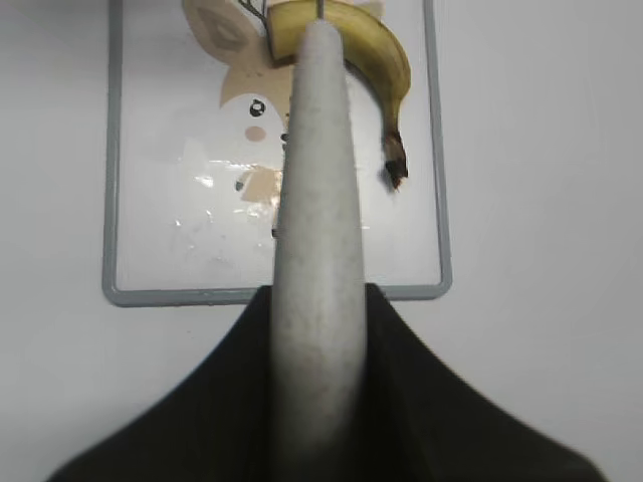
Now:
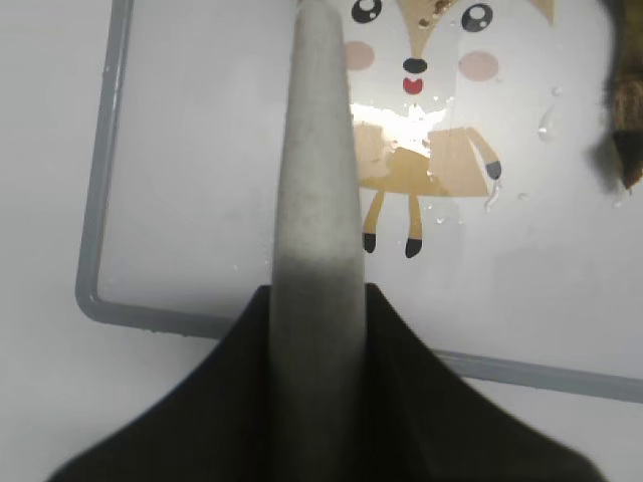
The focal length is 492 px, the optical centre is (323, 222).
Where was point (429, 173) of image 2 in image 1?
hidden
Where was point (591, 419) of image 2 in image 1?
[401, 308]
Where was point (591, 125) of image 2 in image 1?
[377, 160]
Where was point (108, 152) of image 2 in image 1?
[111, 201]
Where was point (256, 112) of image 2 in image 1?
[203, 169]
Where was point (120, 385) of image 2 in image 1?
[134, 342]
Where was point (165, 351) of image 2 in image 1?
[161, 316]
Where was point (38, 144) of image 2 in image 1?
[61, 201]
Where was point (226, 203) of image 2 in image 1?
[191, 221]
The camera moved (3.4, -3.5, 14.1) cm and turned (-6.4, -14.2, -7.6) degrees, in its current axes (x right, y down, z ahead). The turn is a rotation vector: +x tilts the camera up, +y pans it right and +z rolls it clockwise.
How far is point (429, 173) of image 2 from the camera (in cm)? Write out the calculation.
In image 1: hidden, so can't triangulate
Depth ≈ 17.4 cm
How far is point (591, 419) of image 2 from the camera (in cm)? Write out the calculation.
In image 1: (401, 308)
Lens distortion: small
Without the rotation = (401, 308) rotated by (6.4, 14.2, 7.6) degrees = (522, 275)
Shift in y = 275 - 419 = -144 px
Pixels from centre = 275 - 222 = 53 px
Depth = (focal length × move down - pixels from centre × move ahead) / shift = (492 × (-3.5) - 53 × 14.1) / (-144) = (-1722 - 747.3) / (-144) = -2469.3 / (-144) = 17.1 cm
